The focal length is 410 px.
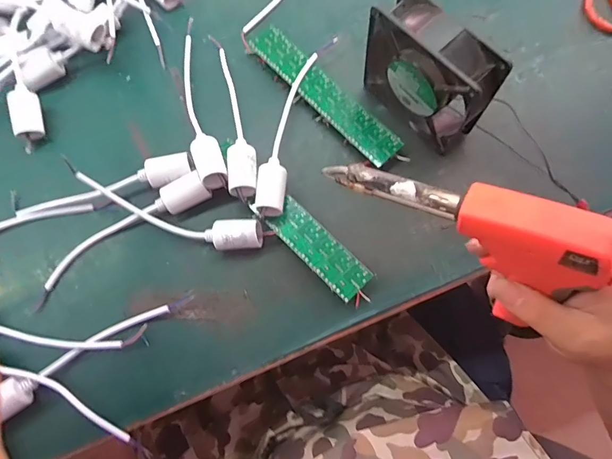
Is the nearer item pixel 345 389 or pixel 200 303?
pixel 200 303

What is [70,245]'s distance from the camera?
41.9 centimetres

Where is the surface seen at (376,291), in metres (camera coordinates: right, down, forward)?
(0.068, 0.060, 0.397)

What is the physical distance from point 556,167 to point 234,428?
0.46 metres

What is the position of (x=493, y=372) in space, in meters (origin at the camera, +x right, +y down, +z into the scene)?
(0.255, 0.195, 0.559)

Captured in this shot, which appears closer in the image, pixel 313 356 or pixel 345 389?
pixel 345 389

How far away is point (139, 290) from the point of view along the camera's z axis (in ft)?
1.32

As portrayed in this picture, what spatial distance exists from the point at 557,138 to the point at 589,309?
0.23m

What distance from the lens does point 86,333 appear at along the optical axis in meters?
0.39

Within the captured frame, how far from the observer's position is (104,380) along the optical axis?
375 mm

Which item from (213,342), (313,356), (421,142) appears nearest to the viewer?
(213,342)

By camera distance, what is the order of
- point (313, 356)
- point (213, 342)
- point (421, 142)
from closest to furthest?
point (213, 342), point (421, 142), point (313, 356)

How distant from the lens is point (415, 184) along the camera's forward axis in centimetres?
26.9

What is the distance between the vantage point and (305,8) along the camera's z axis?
0.48 m

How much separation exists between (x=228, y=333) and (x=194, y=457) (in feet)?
0.69

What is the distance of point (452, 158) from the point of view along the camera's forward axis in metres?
0.42

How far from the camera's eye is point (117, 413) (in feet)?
1.23

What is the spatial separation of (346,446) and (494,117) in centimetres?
33.8

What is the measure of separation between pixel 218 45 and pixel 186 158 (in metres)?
0.15

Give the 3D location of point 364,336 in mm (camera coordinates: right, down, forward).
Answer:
(81, 149, 573)

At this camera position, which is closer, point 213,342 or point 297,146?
point 213,342

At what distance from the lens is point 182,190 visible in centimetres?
40.2

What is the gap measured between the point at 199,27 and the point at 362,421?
459 millimetres
